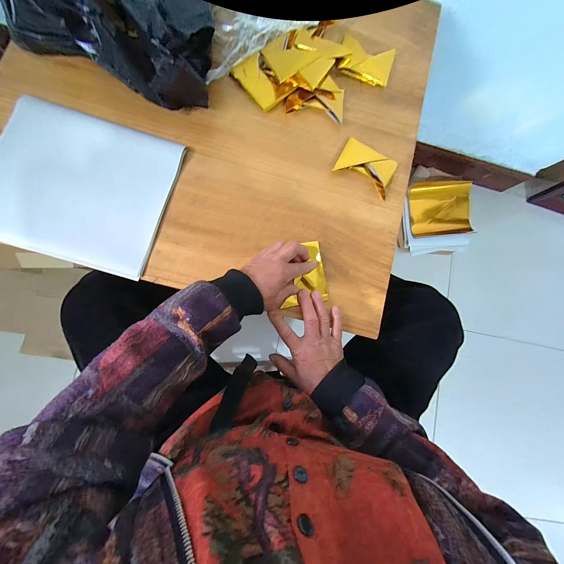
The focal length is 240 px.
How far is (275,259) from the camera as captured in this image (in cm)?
33.7

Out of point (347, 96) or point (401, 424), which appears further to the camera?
point (347, 96)

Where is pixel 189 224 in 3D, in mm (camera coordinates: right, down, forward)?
(-142, -88, 370)

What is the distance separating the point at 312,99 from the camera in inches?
16.30

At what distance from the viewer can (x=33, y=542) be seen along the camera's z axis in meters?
0.14

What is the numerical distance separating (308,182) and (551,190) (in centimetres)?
109.2

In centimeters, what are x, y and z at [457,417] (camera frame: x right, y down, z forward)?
(102.3, 79.4, 141.5)

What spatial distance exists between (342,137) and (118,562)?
52.4 cm

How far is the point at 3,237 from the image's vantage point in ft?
1.10

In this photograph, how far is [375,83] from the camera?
1.421 ft

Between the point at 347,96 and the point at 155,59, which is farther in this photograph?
the point at 347,96

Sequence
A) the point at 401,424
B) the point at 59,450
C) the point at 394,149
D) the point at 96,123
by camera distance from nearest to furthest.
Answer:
the point at 59,450
the point at 401,424
the point at 96,123
the point at 394,149

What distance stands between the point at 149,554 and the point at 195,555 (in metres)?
0.03

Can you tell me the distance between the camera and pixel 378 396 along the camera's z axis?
30.8 cm

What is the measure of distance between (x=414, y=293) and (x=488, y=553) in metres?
0.36

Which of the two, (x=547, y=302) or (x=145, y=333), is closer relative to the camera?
(x=145, y=333)

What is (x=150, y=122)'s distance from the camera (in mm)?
382

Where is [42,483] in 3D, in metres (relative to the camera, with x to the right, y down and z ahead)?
(-0.153, 0.128, 0.154)

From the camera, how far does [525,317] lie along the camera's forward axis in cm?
102.9

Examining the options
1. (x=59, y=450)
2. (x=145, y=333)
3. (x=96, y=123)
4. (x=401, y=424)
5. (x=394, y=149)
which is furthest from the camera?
(x=394, y=149)

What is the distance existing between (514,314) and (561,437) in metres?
0.52

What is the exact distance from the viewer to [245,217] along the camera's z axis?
15.05 inches

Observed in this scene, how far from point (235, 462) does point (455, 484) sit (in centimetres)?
23.5
